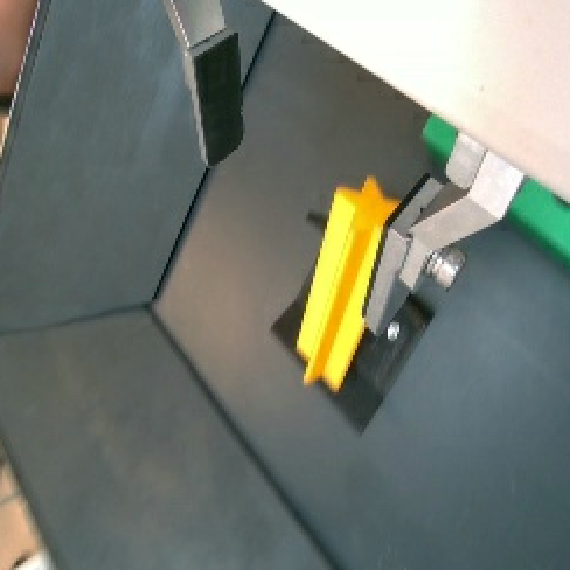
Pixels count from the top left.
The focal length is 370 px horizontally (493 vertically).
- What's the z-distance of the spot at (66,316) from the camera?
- around 0.490 m
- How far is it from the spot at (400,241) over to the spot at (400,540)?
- around 0.334 m
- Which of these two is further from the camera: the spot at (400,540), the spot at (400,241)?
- the spot at (400,540)
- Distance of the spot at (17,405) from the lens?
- around 0.440 m
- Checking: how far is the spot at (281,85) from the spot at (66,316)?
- around 0.367 m
